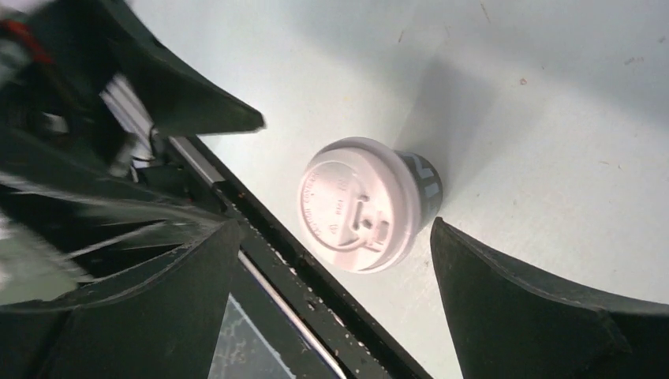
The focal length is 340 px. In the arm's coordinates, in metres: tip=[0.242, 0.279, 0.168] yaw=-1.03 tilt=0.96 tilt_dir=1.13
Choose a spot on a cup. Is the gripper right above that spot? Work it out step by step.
Cup: pixel (370, 197)
Where the gripper would land: (396, 208)
Error right in the picture ≈ -0.017 m
Error up in the picture ≈ 0.006 m
Picture right, in the arm's axes = (cos(yaw), sin(yaw)) = (cos(-1.03), sin(-1.03)) = (0.515, -0.857)
Picture up, in the arm's axes = (-sin(yaw), cos(yaw)) = (0.857, 0.515)
Move = error right · picture right + error up · picture up = -0.017 · (0.515, -0.857) + 0.006 · (0.857, 0.515) = (-0.004, 0.018) m
Goal = tip + move = (0.242, 0.279) + (-0.004, 0.018) = (0.238, 0.297) m
Distance to move = √((-0.004)² + 0.018²) = 0.018 m
Lined up (within 0.02 m)? 0.018 < 0.02, so yes
